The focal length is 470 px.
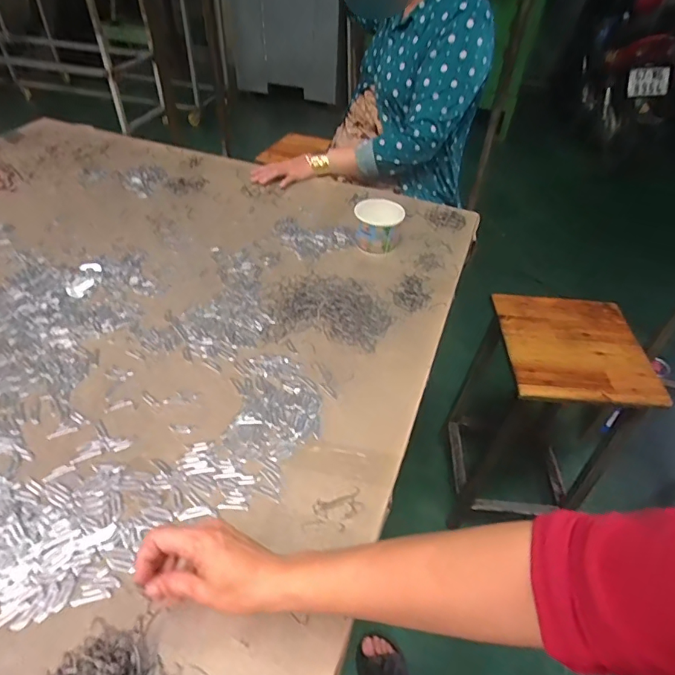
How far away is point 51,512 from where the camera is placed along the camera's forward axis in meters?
0.514

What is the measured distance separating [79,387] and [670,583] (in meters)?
0.662

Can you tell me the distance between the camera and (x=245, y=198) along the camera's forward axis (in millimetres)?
1028

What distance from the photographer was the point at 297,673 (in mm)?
426

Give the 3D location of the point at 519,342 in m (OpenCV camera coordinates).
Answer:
(0.383, 0.011, 0.981)

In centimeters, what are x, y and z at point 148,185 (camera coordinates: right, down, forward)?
(-42.1, -34.0, 104.1)

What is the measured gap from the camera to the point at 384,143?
3.411 feet

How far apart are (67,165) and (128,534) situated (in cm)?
94.3

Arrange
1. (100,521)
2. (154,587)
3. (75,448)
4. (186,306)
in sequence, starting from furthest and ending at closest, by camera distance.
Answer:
(186,306), (75,448), (100,521), (154,587)

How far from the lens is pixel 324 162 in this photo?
1.073 meters

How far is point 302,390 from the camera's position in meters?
0.655

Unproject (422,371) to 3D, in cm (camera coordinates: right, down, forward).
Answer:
(12.8, 5.0, 69.9)

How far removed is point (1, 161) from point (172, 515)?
101.6 centimetres

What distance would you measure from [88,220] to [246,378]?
0.529 metres

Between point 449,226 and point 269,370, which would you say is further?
point 449,226

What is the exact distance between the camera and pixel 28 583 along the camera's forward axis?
18.22 inches

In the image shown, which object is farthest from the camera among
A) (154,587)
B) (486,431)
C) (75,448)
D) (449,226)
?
(486,431)

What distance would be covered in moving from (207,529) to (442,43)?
99.6cm

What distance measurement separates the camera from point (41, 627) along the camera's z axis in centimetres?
43.8

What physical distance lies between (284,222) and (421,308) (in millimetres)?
350

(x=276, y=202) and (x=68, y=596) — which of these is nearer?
(x=68, y=596)

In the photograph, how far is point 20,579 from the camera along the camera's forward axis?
1.525 ft
